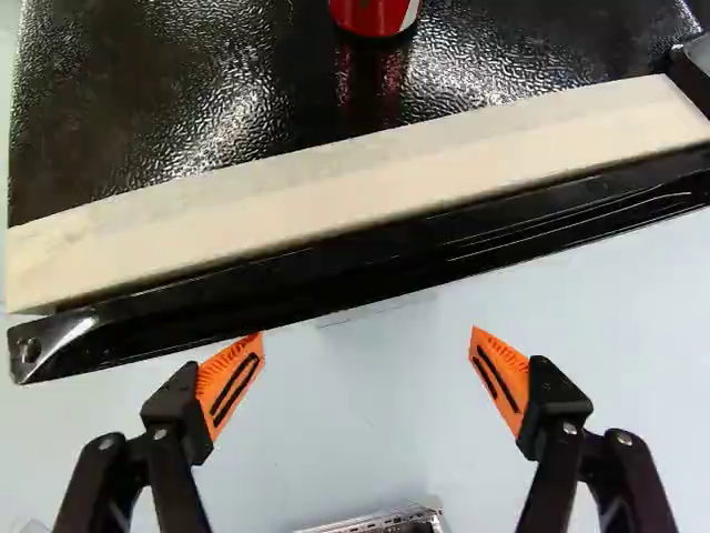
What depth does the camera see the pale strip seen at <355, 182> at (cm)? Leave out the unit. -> 14.4
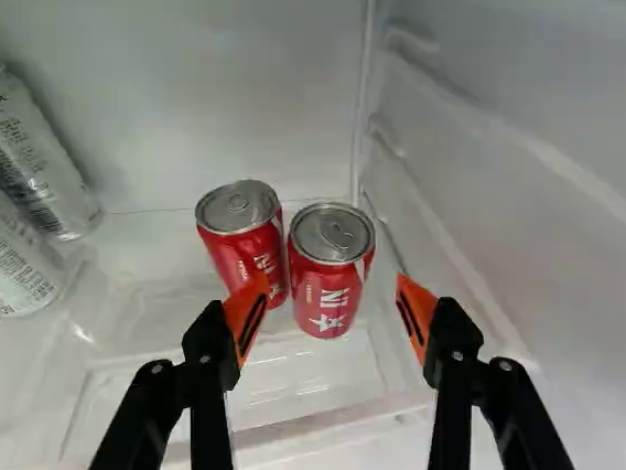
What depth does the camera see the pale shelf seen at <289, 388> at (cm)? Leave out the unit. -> 34.1
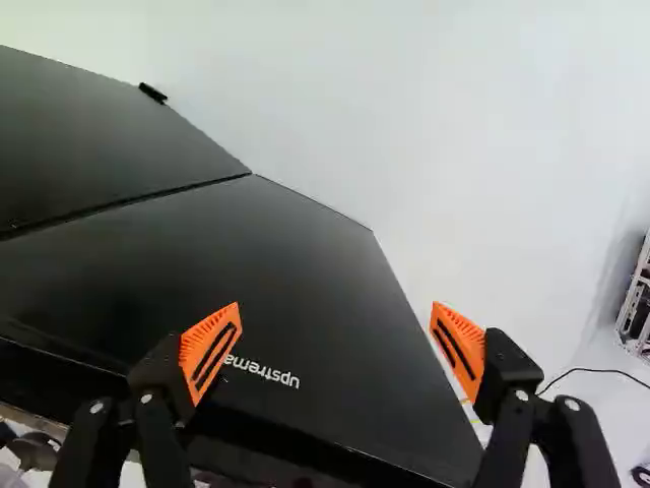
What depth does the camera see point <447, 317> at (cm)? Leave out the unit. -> 15.3
